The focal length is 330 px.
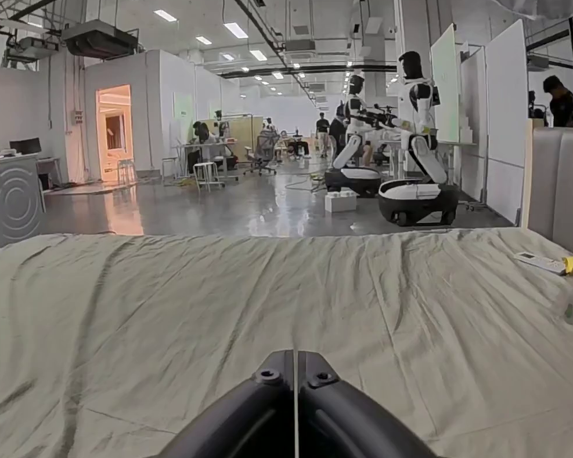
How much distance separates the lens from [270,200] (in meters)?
4.314

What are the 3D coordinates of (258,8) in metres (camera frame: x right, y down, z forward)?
(-0.718, -5.216, 6.650)

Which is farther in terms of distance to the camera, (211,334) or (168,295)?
(168,295)

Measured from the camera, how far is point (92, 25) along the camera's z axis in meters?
5.084

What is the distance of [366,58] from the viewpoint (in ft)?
21.583

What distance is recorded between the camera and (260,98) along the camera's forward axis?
695.9cm

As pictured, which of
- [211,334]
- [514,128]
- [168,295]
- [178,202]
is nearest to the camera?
[211,334]

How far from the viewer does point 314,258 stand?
0.850 metres

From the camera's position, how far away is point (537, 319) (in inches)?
18.14

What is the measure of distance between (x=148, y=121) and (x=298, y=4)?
4.405 metres

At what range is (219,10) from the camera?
6.389m

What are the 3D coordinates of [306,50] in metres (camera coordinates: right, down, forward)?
(0.446, -4.106, 6.859)

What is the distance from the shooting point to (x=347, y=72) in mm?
6626

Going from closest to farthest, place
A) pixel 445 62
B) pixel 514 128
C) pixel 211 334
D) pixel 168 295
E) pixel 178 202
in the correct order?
pixel 211 334, pixel 168 295, pixel 514 128, pixel 445 62, pixel 178 202

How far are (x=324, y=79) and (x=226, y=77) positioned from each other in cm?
222.0

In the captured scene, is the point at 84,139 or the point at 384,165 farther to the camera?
the point at 84,139

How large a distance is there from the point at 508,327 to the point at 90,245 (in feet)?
3.888

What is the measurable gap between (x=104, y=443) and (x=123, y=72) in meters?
7.923

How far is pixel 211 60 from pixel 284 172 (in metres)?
3.490

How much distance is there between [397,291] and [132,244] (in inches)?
32.39

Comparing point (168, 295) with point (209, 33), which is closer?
point (168, 295)

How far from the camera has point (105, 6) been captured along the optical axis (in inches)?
217.50

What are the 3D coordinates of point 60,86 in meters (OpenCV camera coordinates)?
(-5.208, -3.183, 5.910)
